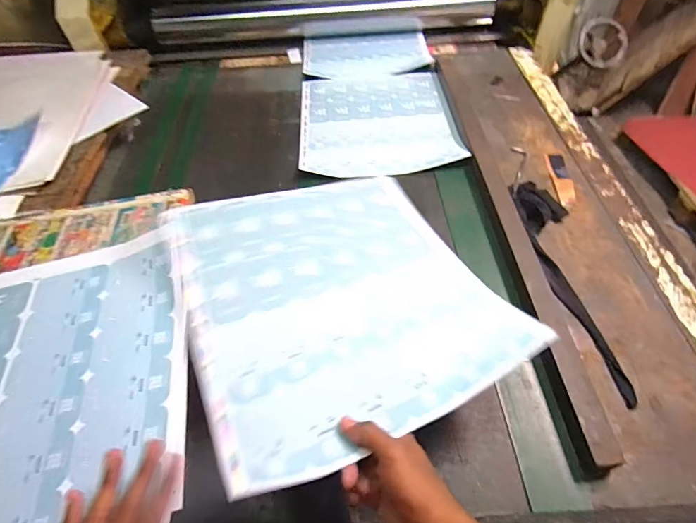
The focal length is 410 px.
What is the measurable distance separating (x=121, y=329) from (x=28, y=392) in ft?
0.35

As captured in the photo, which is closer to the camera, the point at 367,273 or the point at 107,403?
the point at 107,403

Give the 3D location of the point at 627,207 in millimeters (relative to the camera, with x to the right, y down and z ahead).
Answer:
(533, -103, 762)

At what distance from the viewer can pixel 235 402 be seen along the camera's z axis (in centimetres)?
43.9

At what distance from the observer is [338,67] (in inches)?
43.79

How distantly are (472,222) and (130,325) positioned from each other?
1.908 ft

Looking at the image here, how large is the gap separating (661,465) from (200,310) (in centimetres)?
59.9

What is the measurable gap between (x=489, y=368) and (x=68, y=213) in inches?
26.26

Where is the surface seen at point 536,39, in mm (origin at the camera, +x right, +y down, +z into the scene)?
(533, -627, 1104)

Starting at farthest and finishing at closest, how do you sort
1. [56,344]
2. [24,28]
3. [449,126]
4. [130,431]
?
1. [24,28]
2. [449,126]
3. [56,344]
4. [130,431]

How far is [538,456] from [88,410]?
529 millimetres

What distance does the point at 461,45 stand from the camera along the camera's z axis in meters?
1.17

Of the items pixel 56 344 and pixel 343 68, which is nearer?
pixel 56 344

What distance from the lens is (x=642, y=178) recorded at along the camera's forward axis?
6.190 feet

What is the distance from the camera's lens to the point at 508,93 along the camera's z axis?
1.00 metres

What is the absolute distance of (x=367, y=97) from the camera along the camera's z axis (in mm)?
1023

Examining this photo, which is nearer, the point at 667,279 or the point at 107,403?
the point at 107,403

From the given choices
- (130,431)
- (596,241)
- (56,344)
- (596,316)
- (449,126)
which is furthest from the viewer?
(449,126)

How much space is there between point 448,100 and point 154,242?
768 mm

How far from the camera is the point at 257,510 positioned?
503 millimetres

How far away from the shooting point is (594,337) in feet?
1.98

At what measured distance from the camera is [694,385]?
1.848 feet

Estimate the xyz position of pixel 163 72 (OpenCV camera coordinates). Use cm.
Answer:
(-53.2, -54.7, 115.5)
